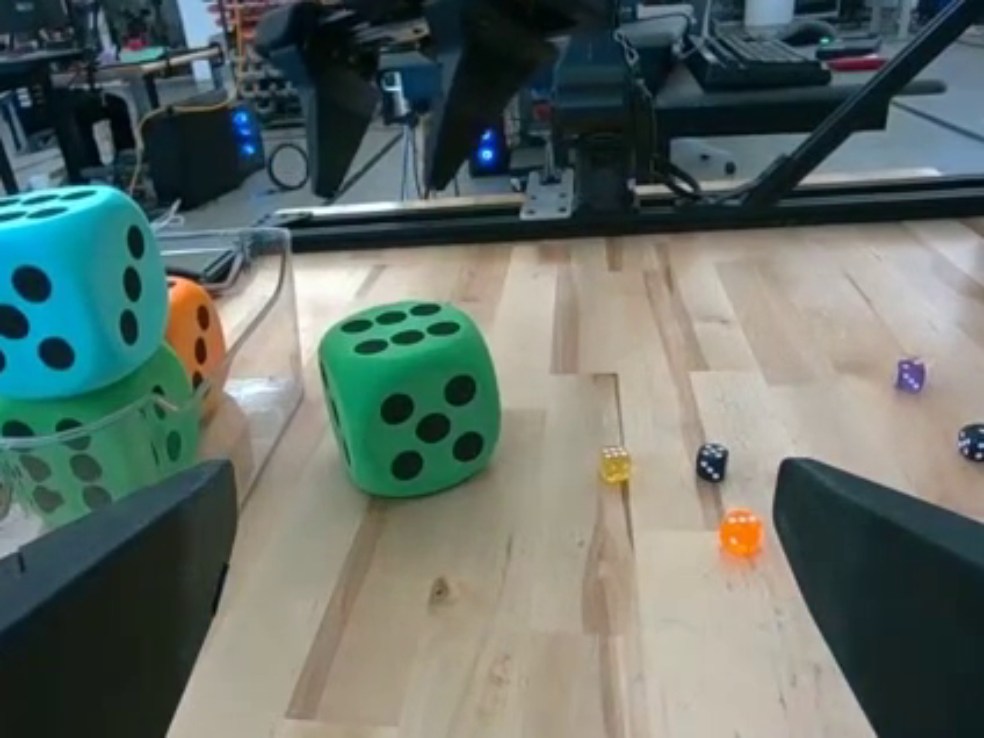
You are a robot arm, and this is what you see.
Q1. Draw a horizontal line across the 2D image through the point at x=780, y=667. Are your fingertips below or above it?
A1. In the 2D image, the fingertips are above the point at x=780, y=667.

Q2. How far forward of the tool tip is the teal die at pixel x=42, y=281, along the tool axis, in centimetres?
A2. 20.7 cm.

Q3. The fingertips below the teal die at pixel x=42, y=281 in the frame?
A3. Yes.

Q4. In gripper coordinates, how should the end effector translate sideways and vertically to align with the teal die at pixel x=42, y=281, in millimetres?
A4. It's 178 mm left and 22 mm down in the gripper's frame.

